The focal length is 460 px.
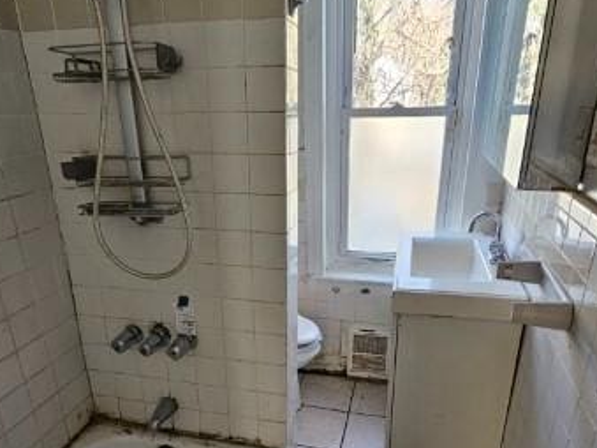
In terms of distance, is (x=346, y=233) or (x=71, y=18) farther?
(x=346, y=233)

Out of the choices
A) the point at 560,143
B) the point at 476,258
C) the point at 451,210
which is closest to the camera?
the point at 560,143

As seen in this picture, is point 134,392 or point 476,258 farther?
point 476,258

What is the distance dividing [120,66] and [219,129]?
28 centimetres

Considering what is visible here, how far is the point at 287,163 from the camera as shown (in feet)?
4.13

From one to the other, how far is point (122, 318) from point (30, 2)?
2.94 ft

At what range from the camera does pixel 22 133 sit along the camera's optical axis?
131 centimetres

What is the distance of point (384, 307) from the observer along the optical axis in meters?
2.33

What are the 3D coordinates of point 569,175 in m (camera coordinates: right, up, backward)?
(0.56, 0.09, -1.02)

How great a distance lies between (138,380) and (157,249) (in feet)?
1.63

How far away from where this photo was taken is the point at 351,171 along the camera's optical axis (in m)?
2.40

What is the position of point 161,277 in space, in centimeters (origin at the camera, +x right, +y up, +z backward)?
(-41, -17, -135)

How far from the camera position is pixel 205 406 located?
4.82 feet

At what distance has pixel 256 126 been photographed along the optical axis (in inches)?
48.5

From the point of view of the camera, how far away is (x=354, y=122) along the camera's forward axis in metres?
2.34

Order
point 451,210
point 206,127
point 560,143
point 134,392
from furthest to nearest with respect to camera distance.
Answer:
1. point 451,210
2. point 134,392
3. point 206,127
4. point 560,143

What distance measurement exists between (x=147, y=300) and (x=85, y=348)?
326mm

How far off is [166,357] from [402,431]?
0.88 m

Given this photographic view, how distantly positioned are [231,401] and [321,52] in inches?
61.0

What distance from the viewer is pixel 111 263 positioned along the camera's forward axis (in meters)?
1.42

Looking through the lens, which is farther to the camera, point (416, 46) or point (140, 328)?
point (416, 46)

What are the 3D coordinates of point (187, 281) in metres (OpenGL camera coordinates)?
(-0.34, -0.18, -1.38)

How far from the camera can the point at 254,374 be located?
140 centimetres
